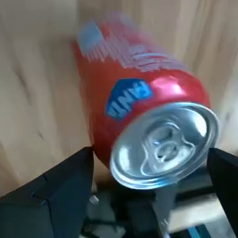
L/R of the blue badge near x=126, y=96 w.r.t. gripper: left
